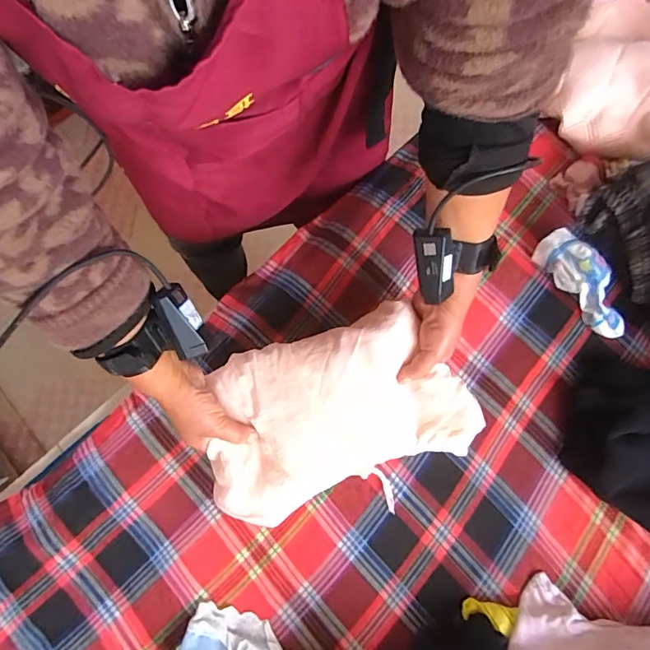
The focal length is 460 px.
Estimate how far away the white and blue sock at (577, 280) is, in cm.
57.8
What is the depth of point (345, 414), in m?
0.497
